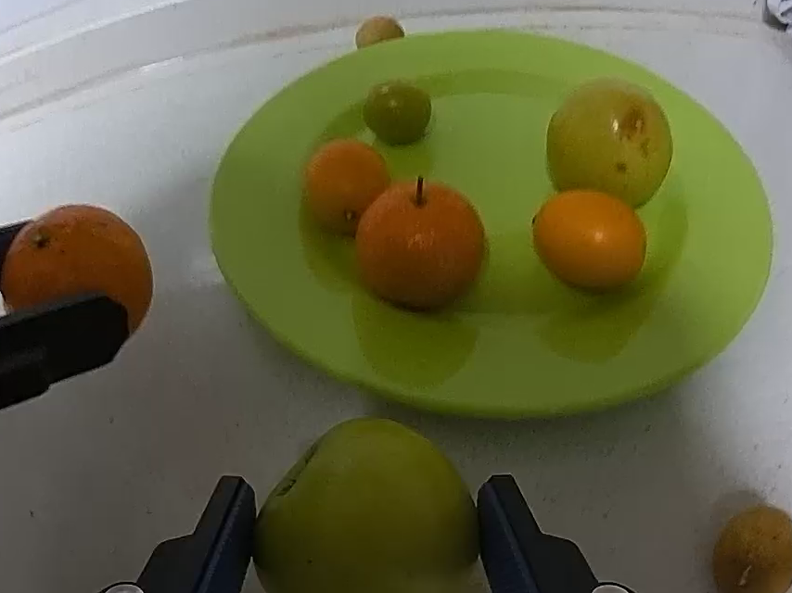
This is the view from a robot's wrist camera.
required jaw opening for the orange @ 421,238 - 3.9 cm
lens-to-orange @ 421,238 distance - 16.3 cm
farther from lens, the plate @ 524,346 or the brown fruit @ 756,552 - the plate
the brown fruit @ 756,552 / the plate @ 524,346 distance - 8.9 cm
